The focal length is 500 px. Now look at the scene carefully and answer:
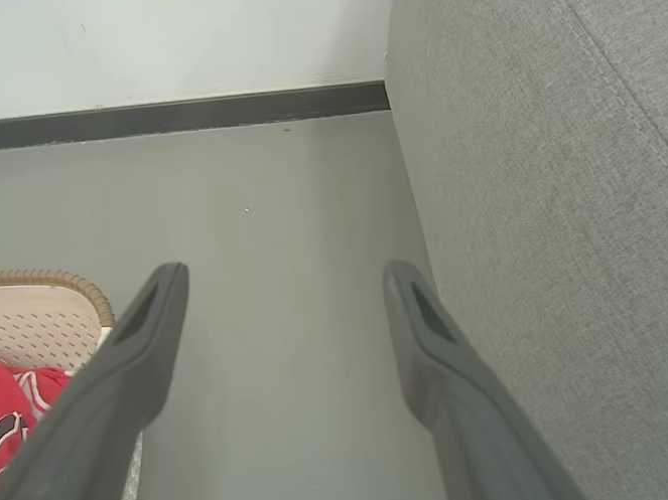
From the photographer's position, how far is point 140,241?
0.56 metres

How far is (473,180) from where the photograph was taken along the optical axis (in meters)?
0.29

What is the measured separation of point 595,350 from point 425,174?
0.23m

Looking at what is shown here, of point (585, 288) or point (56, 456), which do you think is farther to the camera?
point (585, 288)

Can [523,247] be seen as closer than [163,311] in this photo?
No

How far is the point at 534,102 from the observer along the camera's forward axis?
9.43 inches

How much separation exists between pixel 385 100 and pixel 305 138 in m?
0.12

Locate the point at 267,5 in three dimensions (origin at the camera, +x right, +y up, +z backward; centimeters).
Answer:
(-7.4, 27.2, -54.6)

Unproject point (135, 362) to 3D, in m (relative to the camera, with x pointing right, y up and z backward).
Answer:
(-0.034, -0.019, -0.080)

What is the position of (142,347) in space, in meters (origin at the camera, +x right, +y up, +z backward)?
(-0.033, -0.017, -0.083)

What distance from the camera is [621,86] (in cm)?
20.4

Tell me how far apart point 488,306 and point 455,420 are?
0.714 feet

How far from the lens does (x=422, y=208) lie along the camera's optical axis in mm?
418

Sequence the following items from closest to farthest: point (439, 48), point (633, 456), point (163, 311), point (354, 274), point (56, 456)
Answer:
point (56, 456) → point (163, 311) → point (633, 456) → point (439, 48) → point (354, 274)

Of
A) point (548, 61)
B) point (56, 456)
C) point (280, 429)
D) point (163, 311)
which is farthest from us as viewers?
point (280, 429)

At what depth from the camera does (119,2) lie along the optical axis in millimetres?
528

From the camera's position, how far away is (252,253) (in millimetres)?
546

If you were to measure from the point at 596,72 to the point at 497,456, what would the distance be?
20.1 cm

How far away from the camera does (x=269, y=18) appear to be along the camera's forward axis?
1.833ft

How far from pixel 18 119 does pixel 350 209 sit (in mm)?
463

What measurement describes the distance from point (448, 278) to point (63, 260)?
17.30 inches

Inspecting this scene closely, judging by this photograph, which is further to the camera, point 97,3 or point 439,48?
point 97,3

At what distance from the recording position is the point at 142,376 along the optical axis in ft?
0.27
